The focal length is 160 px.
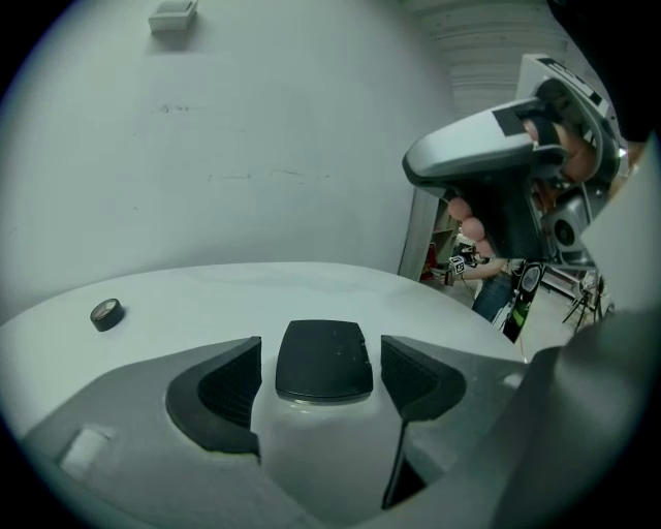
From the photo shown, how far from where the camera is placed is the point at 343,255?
55.2cm

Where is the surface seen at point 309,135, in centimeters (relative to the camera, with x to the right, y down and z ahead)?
(-5.3, -32.1, 32.9)

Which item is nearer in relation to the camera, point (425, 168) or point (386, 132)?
point (425, 168)

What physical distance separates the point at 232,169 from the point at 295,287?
27.3 centimetres

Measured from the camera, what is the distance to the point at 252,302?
0.601 feet

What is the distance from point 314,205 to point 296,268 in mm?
215

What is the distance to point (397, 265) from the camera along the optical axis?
34.79 inches

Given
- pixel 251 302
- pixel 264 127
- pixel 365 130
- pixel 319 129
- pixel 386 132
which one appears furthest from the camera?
pixel 386 132

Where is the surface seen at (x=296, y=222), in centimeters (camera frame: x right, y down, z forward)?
(-8.8, -10.5, 39.8)

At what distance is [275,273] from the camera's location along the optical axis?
0.835 feet

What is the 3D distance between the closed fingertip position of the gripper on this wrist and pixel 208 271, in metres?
0.260

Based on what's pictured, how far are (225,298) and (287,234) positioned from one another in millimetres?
243

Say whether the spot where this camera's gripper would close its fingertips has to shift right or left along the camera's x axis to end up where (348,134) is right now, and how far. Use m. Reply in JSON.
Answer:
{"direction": "right", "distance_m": 0.048}

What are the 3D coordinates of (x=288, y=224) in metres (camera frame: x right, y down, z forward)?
(-0.106, -0.096, 0.385)

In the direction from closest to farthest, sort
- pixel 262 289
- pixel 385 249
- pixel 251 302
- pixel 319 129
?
pixel 251 302
pixel 262 289
pixel 319 129
pixel 385 249

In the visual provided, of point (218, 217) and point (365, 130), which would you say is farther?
point (365, 130)

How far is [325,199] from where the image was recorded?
428 millimetres

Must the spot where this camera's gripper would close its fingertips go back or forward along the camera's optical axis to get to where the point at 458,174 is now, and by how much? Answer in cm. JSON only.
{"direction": "back", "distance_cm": 4.4}

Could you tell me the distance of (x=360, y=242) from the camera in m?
0.594

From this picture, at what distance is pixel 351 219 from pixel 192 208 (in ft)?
1.466

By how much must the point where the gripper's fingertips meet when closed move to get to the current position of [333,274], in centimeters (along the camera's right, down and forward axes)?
(-0.3, -3.2, 16.1)

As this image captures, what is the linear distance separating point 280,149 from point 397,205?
0.574m

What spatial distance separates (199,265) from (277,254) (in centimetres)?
18.4

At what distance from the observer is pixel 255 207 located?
31.7 centimetres

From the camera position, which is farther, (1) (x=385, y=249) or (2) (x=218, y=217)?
(1) (x=385, y=249)

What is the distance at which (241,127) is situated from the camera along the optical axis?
0.234 m

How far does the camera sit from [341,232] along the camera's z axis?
20.05 inches
